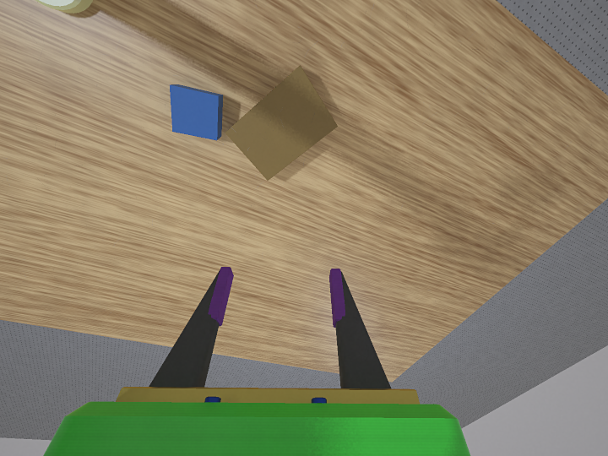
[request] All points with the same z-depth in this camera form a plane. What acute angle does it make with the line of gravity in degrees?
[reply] 58
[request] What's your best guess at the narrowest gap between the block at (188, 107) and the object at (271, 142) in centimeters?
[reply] 1.2
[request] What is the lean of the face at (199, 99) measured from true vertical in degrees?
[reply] 90
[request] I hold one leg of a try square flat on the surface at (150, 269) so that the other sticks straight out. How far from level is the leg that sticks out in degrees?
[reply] 90
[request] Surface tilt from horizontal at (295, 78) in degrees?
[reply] 0
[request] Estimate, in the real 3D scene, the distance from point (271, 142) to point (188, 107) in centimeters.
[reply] 12.7
